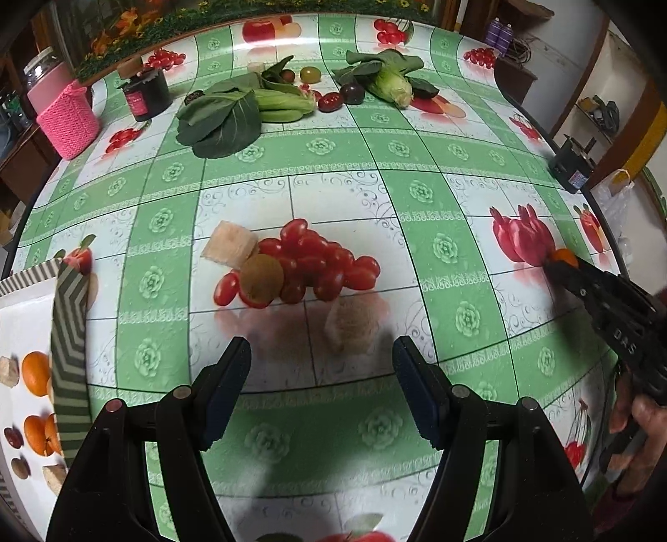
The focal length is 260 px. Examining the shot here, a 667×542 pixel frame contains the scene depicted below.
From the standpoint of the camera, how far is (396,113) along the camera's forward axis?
0.226 meters

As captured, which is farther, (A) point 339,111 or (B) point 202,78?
(B) point 202,78

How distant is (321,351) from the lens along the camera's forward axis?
5.04 inches

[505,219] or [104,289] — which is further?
[505,219]

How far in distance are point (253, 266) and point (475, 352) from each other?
0.445 ft

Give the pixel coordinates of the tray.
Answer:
(25, 317)

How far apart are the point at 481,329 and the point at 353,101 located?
0.788 ft

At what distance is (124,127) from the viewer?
0.224 m

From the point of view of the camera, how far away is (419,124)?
0.719 feet

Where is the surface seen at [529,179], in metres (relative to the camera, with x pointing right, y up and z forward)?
(0.234, 0.106, 0.203)

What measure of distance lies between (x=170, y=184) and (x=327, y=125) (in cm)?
14.6

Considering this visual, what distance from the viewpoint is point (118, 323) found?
12.7cm

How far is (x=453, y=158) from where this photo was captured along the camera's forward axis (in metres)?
0.199

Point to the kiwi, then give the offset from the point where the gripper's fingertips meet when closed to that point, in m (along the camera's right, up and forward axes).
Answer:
(262, 278), offset (-0.028, 0.032, -0.008)

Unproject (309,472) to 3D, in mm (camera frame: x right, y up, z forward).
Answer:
(-6, -100, 101)

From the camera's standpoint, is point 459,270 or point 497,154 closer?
point 459,270

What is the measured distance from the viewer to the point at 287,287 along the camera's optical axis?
5.56 inches

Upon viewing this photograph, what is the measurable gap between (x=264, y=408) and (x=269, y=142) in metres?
0.195

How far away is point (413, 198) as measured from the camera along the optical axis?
17.2 cm
